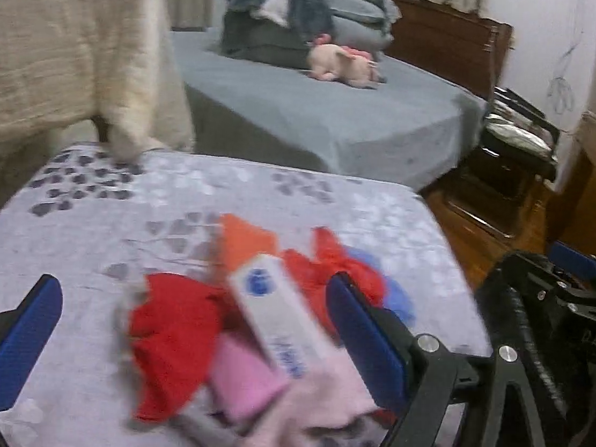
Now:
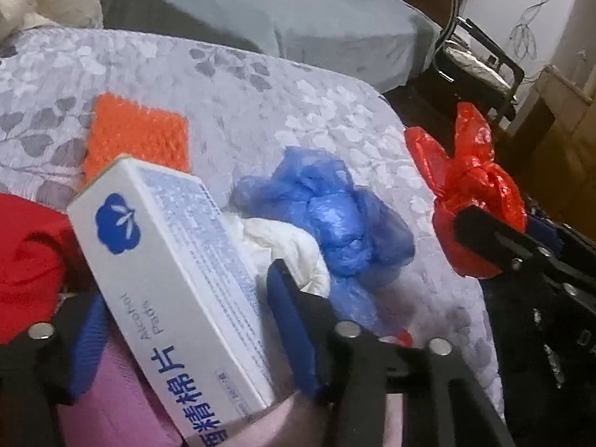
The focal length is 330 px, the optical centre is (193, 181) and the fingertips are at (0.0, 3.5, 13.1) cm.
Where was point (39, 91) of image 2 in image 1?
[171, 206]
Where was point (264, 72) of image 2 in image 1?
[327, 189]
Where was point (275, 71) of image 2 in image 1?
[335, 187]
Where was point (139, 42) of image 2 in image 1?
[236, 168]
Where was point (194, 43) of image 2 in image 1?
[274, 167]
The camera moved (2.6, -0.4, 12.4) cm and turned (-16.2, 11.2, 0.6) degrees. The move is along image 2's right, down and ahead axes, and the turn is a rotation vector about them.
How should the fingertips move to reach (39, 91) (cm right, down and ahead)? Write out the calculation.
Match in image 1: (171, 206)
Lens distortion: too large to triangulate
Depth: about 24.2 cm
Right of the camera: about -12.6 cm
Down from the camera: about -7.4 cm
Offset = (right, down, depth) - fingertips = (-12.6, -7.4, 24.2) - (0.0, 3.5, 13.1) = (-12.6, -10.9, 11.1) cm
Between the fingers? no
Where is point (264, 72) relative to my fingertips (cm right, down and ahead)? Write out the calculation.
Match in image 1: (327, 189)
Lens distortion: too large to triangulate
Depth: about 32.0 cm
Right of the camera: about 7.3 cm
Down from the camera: about -11.2 cm
Offset = (right, down, depth) - fingertips = (7.3, -11.2, 32.0) - (0.0, 3.5, 13.1) = (7.3, -14.7, 18.9) cm
Between the fingers? no
